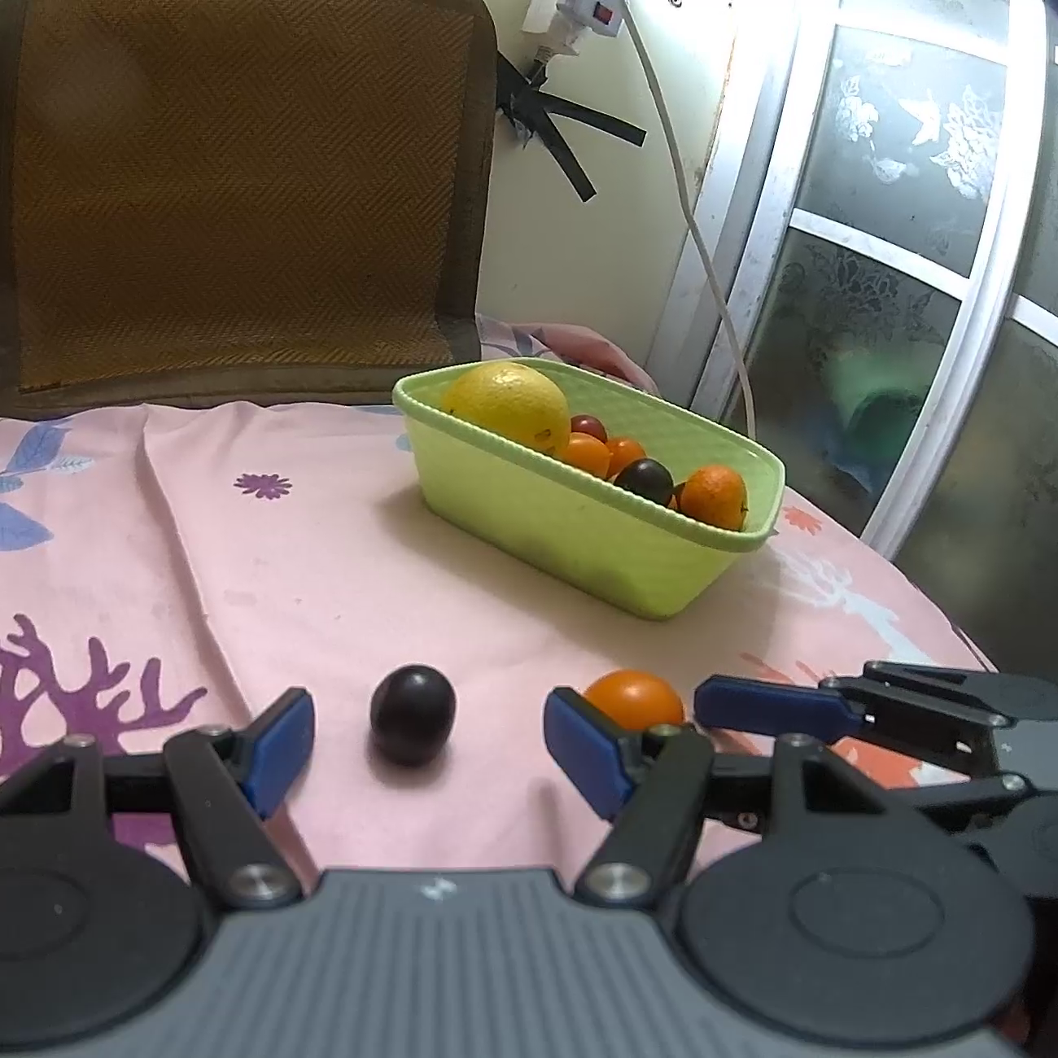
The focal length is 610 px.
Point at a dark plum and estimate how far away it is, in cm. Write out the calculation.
Pixel: (413, 714)
Endpoints: (369, 717), (454, 717)
Span in the image = 454 - 369 = 85 px
Real span ≈ 2.2 cm
Depth = focal length * real span / span in the image = 610 * 2.2 / 85 = 15.8 cm
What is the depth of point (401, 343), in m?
0.44
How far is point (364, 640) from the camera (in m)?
0.19
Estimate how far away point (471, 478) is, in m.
0.24
